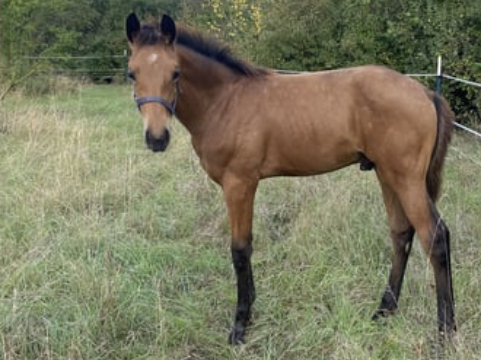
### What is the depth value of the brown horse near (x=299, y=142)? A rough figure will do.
2.7 m.

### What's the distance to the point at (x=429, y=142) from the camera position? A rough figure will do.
2.6 m.

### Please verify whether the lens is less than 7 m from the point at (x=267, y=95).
Yes.

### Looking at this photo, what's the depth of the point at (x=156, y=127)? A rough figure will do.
2.5 m.

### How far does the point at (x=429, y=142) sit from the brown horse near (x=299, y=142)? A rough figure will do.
0.6 m.

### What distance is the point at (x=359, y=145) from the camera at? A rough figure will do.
2.7 m.

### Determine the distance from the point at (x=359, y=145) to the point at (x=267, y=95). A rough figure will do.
0.5 m.

